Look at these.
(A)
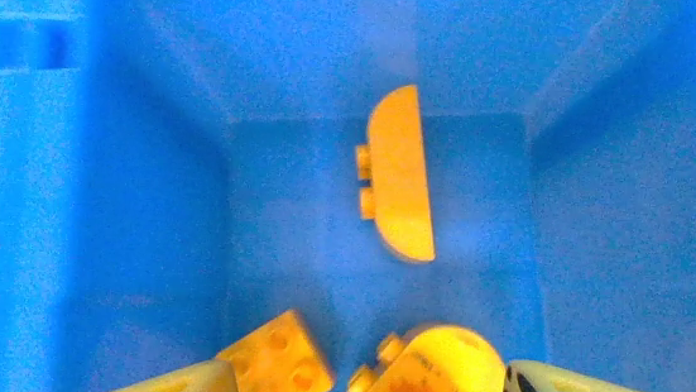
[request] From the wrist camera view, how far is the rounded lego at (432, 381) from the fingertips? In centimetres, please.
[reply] 7.6
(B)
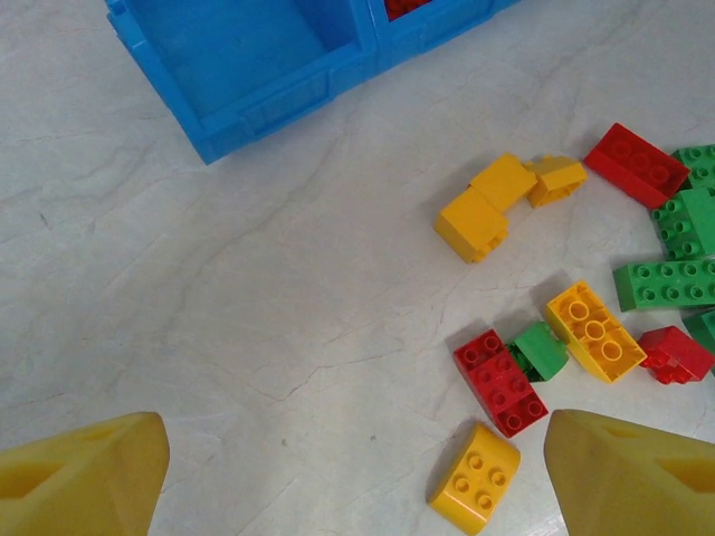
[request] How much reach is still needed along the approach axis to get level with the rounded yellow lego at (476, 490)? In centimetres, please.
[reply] 11.2
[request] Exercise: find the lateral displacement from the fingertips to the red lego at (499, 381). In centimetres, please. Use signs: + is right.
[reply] 9.7
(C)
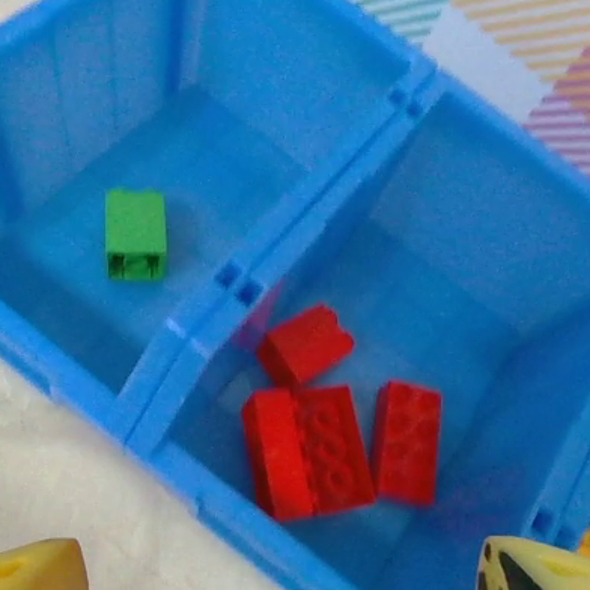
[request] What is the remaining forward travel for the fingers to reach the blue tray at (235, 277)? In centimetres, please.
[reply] 15.4
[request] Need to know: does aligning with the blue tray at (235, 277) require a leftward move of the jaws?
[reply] yes
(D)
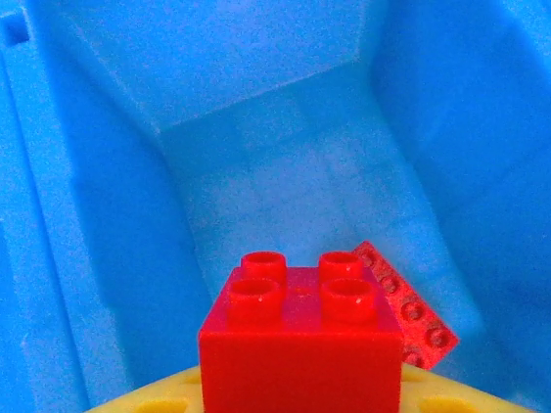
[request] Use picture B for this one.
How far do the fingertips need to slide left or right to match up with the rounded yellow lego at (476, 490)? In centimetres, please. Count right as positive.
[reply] 7.6
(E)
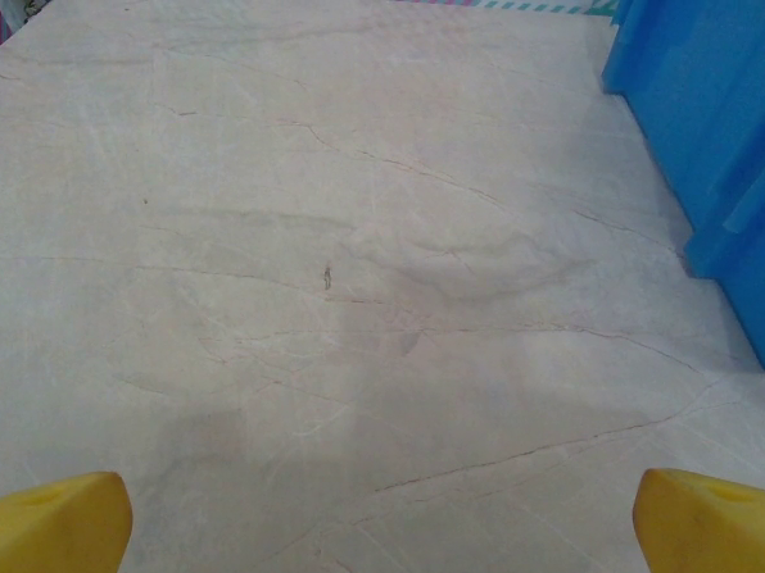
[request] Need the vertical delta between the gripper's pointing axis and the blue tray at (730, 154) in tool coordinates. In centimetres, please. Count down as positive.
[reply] -4.4
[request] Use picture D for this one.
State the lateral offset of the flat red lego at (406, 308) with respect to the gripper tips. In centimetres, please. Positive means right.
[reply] 5.0
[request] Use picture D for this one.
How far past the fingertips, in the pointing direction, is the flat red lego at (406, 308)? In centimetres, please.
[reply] 7.7
